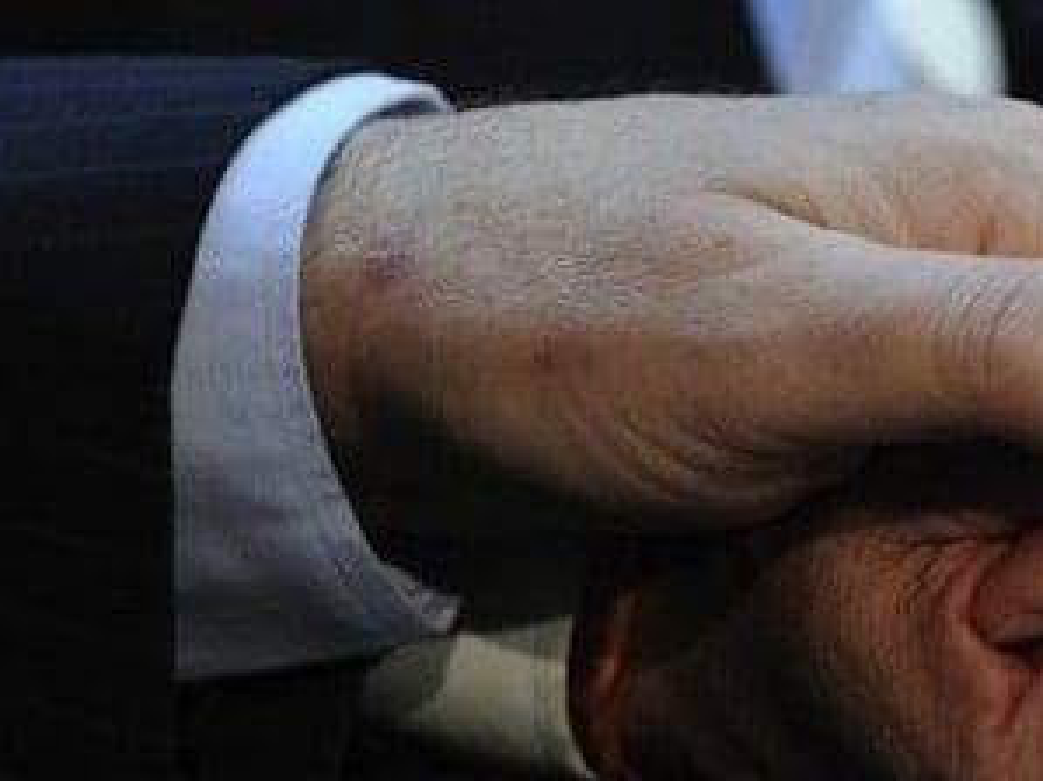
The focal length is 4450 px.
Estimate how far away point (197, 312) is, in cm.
71.6
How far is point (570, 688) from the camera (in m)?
0.78
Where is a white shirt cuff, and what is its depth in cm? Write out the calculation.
Position in the image: (270, 430)
Opposite edges: (270, 667), (291, 102)
Span in the image = sqrt((291 - 270)^2 + (667 - 102)^2) = 565 px
True span: about 9.3 cm
Distance = focal length * true span / span in the image = 4450 * 9.3 / 565 = 73.2 cm
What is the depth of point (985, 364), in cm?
66.6
